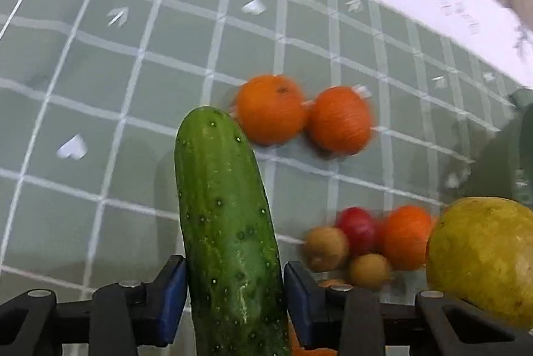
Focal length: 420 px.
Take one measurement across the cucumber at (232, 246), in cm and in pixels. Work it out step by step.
Actual size ≈ 3.2 cm
Edges: (185, 252), (275, 241)
Apparent size = sqrt((275 - 185)^2 + (252 - 241)^2) = 91 px
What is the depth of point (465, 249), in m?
0.145
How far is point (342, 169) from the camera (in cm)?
27.8
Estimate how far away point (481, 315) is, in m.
0.080
